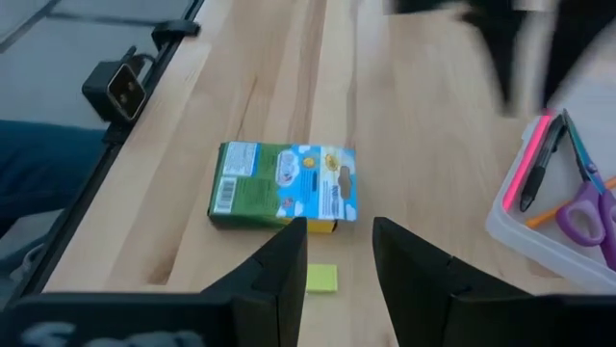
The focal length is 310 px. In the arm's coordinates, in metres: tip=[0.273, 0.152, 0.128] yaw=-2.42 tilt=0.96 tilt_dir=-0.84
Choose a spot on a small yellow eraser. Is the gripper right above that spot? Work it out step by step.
Small yellow eraser: at (321, 280)
Spot straight below the gripper: (328, 312)
Gap right in the picture ~ -0.005 m
Gap up in the picture ~ 0.022 m
Picture right, in the arm's axes = (cos(yaw), sin(yaw)) = (cos(-2.42), sin(-2.42)) = (-0.751, -0.661)
Picture up, in the arm's axes = (-sin(yaw), cos(yaw)) = (0.661, -0.751)
Move = gap right * picture right + gap up * picture up = -0.005 * (-0.751, -0.661) + 0.022 * (0.661, -0.751) = (0.018, -0.013) m
Target = tip + move = (0.273, 0.152) + (0.018, -0.013) = (0.291, 0.139) m
Distance to move = sqrt(0.018**2 + (-0.013)**2) = 0.022 m
Lined up (within 0.02 m)? 0.022 >= 0.02, so no
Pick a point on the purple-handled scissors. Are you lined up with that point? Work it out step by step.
Purple-handled scissors: at (593, 202)
Spot straight below the gripper: (328, 312)
Gap right in the picture ~ 0.225 m
Gap up in the picture ~ 0.082 m
Picture right, in the arm's axes = (cos(yaw), sin(yaw)) = (cos(-2.42), sin(-2.42)) = (-0.751, -0.661)
Picture up, in the arm's axes = (-sin(yaw), cos(yaw)) = (0.661, -0.751)
Move = gap right * picture right + gap up * picture up = 0.225 * (-0.751, -0.661) + 0.082 * (0.661, -0.751) = (-0.115, -0.210) m
Target = tip + move = (0.273, 0.152) + (-0.115, -0.210) = (0.158, -0.058) m
Distance to move = sqrt((-0.115)**2 + (-0.210)**2) = 0.239 m
Lined up (within 0.02 m)? 0.239 >= 0.02, so no
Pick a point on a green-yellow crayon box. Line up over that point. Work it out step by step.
Green-yellow crayon box: at (281, 182)
Spot straight below the gripper: (328, 312)
Gap right in the picture ~ -0.036 m
Gap up in the picture ~ 0.093 m
Picture right, in the arm's axes = (cos(yaw), sin(yaw)) = (cos(-2.42), sin(-2.42)) = (-0.751, -0.661)
Picture up, in the arm's axes = (-sin(yaw), cos(yaw)) = (0.661, -0.751)
Move = gap right * picture right + gap up * picture up = -0.036 * (-0.751, -0.661) + 0.093 * (0.661, -0.751) = (0.089, -0.046) m
Target = tip + move = (0.273, 0.152) + (0.089, -0.046) = (0.362, 0.106) m
Distance to move = sqrt(0.089**2 + (-0.046)**2) = 0.100 m
Lined up before the move (within 0.02 m)? 0.100 >= 0.02, so no
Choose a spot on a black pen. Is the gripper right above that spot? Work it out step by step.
Black pen: at (556, 129)
Spot straight below the gripper: (328, 312)
Gap right in the picture ~ 0.236 m
Gap up in the picture ~ 0.169 m
Picture right, in the arm's axes = (cos(yaw), sin(yaw)) = (cos(-2.42), sin(-2.42)) = (-0.751, -0.661)
Picture up, in the arm's axes = (-sin(yaw), cos(yaw)) = (0.661, -0.751)
Move = gap right * picture right + gap up * picture up = 0.236 * (-0.751, -0.661) + 0.169 * (0.661, -0.751) = (-0.066, -0.283) m
Target = tip + move = (0.273, 0.152) + (-0.066, -0.283) = (0.207, -0.131) m
Distance to move = sqrt((-0.066)**2 + (-0.283)**2) = 0.291 m
Lined up (within 0.02 m)? 0.291 >= 0.02, so no
